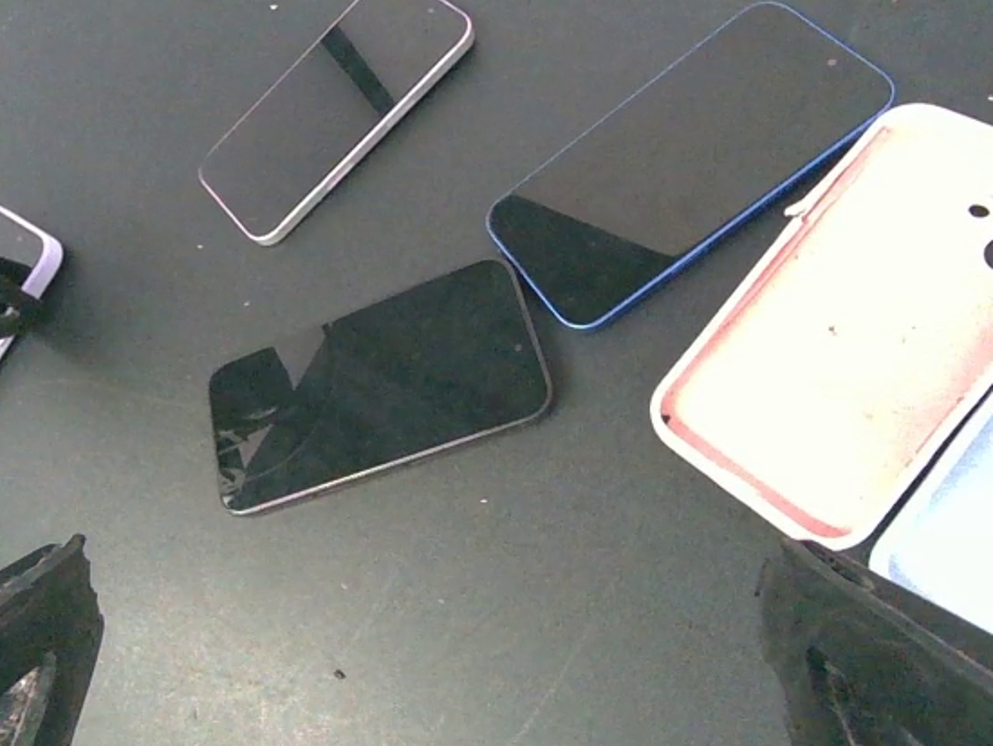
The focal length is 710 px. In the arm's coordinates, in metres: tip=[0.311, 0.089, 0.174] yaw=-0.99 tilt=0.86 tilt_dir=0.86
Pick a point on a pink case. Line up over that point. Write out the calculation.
Pink case: pixel (842, 363)
Where the gripper would land: (575, 596)
Offset right in the picture ≈ 0.094 m
Offset up in the picture ≈ 0.072 m
Picture right, in the arm's axes = (cos(yaw), sin(yaw)) = (cos(-0.99), sin(-0.99)) = (0.549, -0.836)
Picture up, in the arm's axes = (-sin(yaw), cos(yaw)) = (0.836, 0.549)
Move = offset right × picture right + offset up × picture up = 0.094 × (0.549, -0.836) + 0.072 × (0.836, 0.549) = (0.112, -0.039) m
Target = tip + move = (0.311, 0.089) + (0.112, -0.039) = (0.423, 0.050) m
Length of the move = √(0.112² + (-0.039)²) = 0.119 m
Lined up before moving (within 0.02 m)? 0.119 ≥ 0.02, so no
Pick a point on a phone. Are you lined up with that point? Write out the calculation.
Phone: pixel (392, 44)
Where the gripper would land: (575, 596)
Offset right in the picture ≈ -0.067 m
Offset up in the picture ≈ 0.253 m
Picture right, in the arm's axes = (cos(yaw), sin(yaw)) = (cos(-0.99), sin(-0.99)) = (0.549, -0.836)
Picture up, in the arm's axes = (-sin(yaw), cos(yaw)) = (0.836, 0.549)
Move = offset right × picture right + offset up × picture up = -0.067 × (0.549, -0.836) + 0.253 × (0.836, 0.549) = (0.175, 0.195) m
Target = tip + move = (0.311, 0.089) + (0.175, 0.195) = (0.486, 0.284) m
Length of the move = √(0.175² + 0.195²) = 0.262 m
Lined up (within 0.02 m)? 0.262 ≥ 0.02, so no
